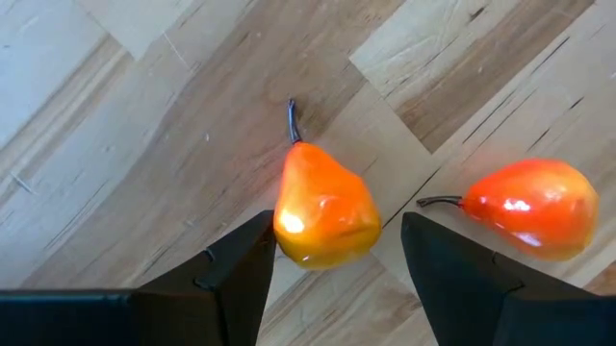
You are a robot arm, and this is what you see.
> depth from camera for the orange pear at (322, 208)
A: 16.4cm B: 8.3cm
B
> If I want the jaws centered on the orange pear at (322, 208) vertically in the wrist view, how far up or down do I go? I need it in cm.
Up by 1.9cm.
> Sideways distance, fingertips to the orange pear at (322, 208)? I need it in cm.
Left by 0.7cm.
